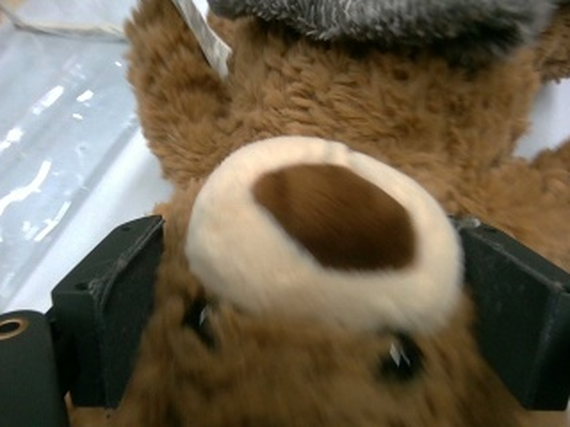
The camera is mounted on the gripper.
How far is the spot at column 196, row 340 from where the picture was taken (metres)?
0.078 metres.
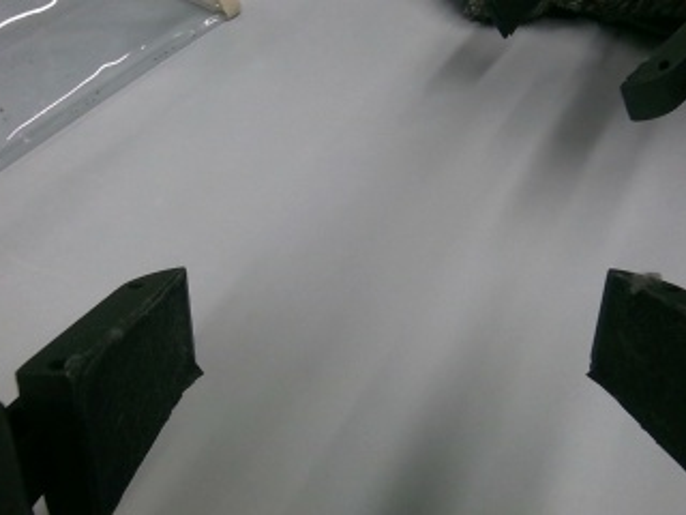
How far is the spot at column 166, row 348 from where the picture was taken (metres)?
0.082 metres.
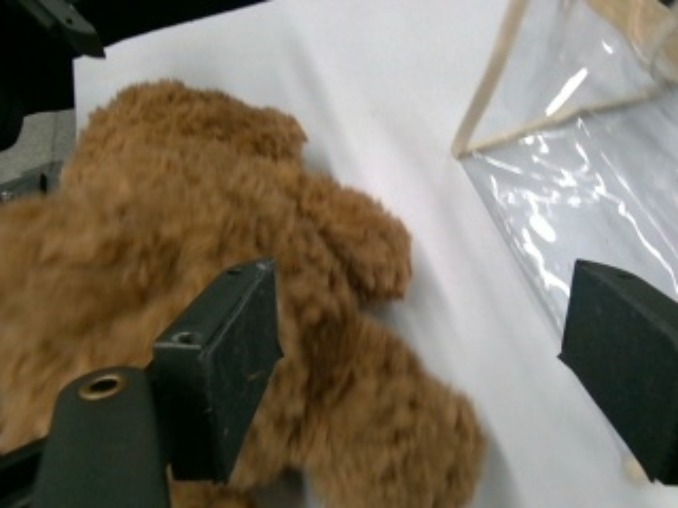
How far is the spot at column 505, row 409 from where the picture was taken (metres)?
0.247 metres.
